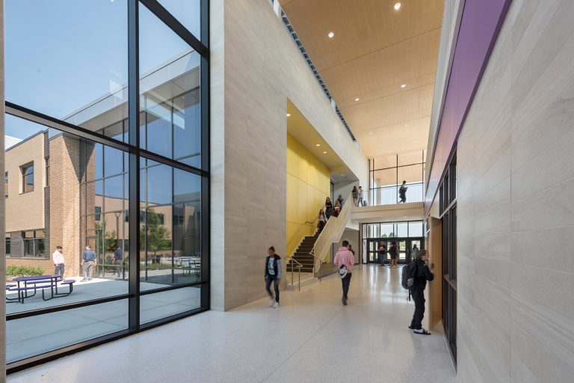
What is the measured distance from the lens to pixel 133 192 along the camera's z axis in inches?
221

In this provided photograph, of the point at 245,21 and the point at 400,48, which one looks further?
the point at 400,48

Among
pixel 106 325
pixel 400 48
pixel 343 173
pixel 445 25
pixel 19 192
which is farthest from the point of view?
pixel 343 173

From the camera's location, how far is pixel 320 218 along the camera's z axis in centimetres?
1669

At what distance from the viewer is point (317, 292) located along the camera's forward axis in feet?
31.1

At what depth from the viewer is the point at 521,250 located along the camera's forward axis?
4.37 feet

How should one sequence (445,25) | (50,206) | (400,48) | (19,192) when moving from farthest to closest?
(400,48)
(50,206)
(19,192)
(445,25)

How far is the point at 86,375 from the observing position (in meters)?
3.77

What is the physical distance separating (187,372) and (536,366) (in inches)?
159

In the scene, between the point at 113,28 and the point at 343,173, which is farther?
the point at 343,173

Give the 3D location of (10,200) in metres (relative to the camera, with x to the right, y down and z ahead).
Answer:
(-4.87, 0.16, 4.81)

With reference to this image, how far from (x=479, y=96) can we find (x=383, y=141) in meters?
20.1

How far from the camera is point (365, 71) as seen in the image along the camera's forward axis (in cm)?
1222

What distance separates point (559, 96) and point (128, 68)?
687 cm

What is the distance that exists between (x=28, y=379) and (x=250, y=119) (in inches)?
280

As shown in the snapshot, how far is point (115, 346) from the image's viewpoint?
4.71 meters

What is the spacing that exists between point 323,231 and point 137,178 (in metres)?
9.26

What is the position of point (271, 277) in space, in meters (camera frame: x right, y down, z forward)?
(-0.43, 2.41, 7.68)

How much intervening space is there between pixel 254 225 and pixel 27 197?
593 cm

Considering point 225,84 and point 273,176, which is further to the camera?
point 273,176

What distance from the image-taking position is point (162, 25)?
6668 millimetres

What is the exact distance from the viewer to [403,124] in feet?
58.4

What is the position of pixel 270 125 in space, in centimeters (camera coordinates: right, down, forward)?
(-56, -230, 949)
